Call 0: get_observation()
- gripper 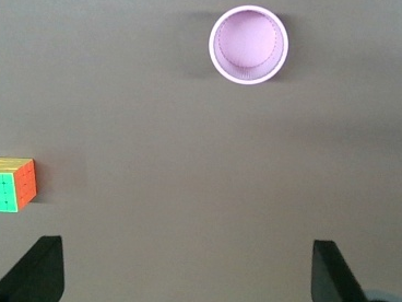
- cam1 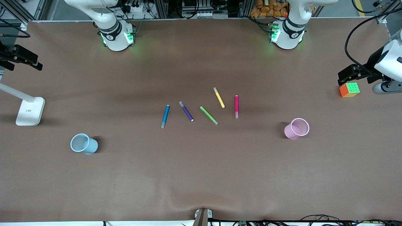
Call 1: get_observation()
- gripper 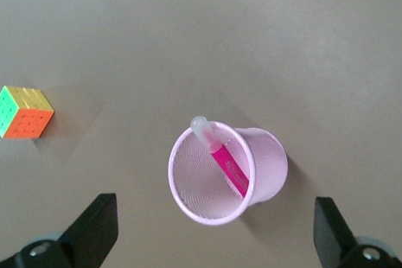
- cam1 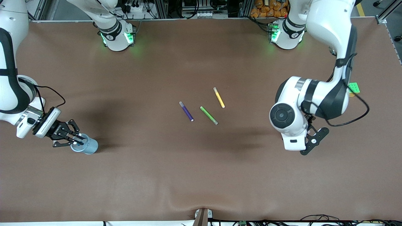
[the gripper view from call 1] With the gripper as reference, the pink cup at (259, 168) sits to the right.
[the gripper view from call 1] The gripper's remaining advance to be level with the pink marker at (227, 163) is 6 inches.
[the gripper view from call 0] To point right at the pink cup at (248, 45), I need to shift 2 inches to the right and 4 inches up.
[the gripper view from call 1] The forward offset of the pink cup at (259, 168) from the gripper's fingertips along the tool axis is 5 inches.
